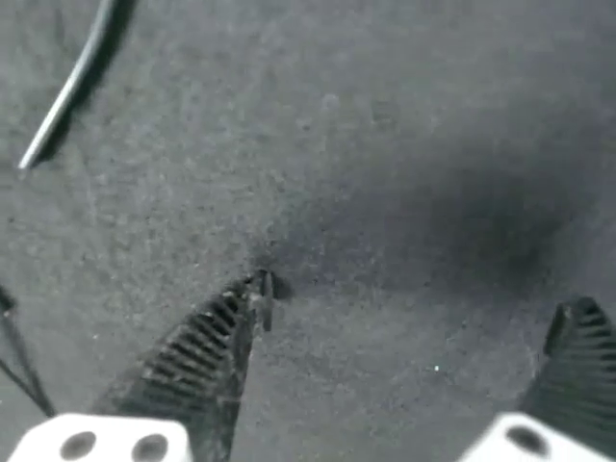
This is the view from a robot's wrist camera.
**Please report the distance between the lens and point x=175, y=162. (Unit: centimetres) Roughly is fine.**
10

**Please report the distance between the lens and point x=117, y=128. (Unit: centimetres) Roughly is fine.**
10

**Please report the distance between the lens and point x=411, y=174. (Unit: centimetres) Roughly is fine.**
10

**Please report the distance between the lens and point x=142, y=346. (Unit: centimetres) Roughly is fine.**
13

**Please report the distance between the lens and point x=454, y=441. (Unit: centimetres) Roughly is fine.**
14

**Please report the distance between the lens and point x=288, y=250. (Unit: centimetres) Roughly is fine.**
11

